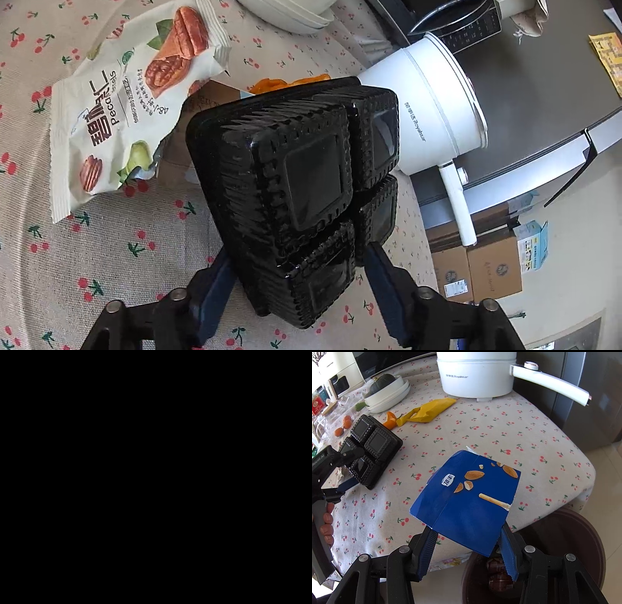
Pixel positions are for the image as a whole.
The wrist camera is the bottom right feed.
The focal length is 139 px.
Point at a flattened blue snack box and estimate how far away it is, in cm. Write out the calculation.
Location: (467, 495)
Edges: (429, 478), (507, 516)
Size in the image = √((507 − 429)² + (516 − 478)²) = 87 px
True size ≈ 6.9 cm
Distance = focal length × true size ÷ size in the image = 139 × 6.9 ÷ 87 = 11.0 cm
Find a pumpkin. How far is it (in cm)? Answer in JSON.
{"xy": [382, 384], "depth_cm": 30.8}
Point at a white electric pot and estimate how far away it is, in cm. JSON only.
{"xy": [476, 373], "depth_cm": 25.5}
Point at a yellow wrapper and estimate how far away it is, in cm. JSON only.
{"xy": [432, 410], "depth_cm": 28.3}
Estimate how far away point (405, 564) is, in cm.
6.5
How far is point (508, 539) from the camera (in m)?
0.086
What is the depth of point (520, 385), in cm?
45.7
